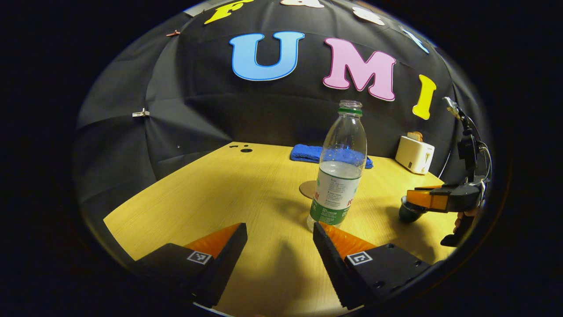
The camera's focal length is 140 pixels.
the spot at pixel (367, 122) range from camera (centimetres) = 53.9
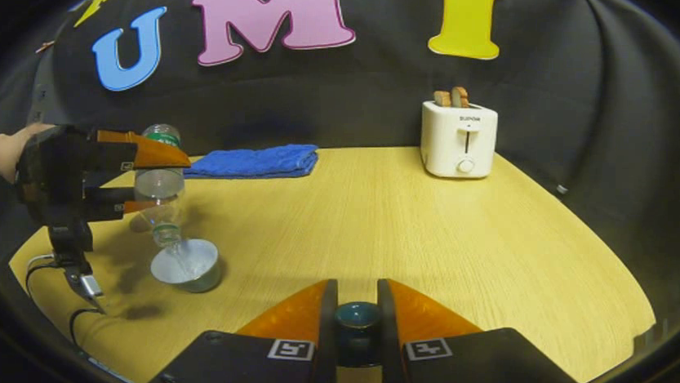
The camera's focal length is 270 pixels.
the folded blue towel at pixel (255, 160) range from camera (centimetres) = 62.3
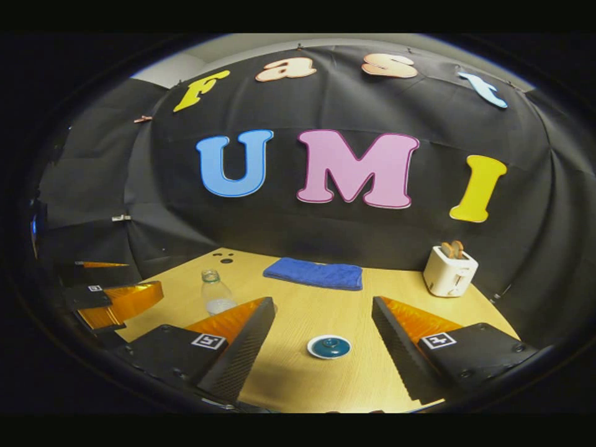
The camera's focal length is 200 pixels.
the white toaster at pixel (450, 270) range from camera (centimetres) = 46.1
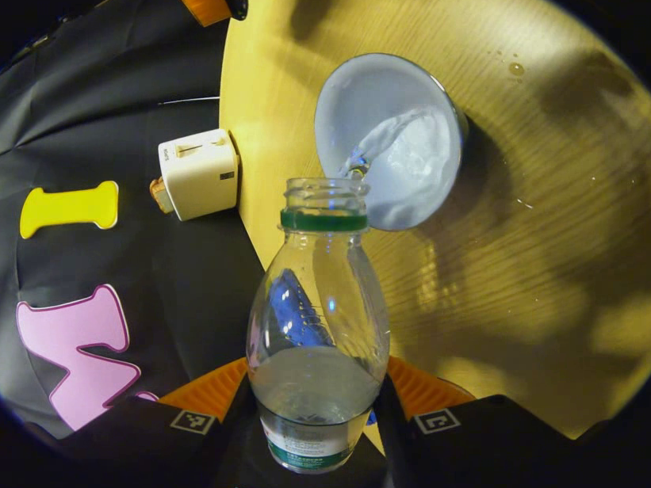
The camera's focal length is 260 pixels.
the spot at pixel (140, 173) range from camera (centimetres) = 41.9
